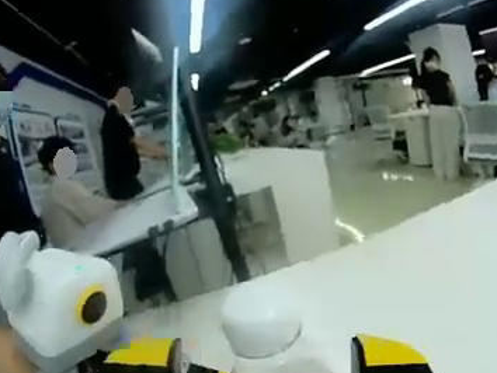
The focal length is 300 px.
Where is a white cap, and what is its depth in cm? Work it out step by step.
Pixel: (260, 316)
Endpoints: (222, 320), (301, 320)
Span in the image = 301 - 222 = 79 px
Actual span ~ 3.1 cm
Distance = focal length * actual span / span in the image = 300 * 3.1 / 79 = 11.8 cm
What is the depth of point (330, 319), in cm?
34.1
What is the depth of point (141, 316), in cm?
45.3
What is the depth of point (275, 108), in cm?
474.5
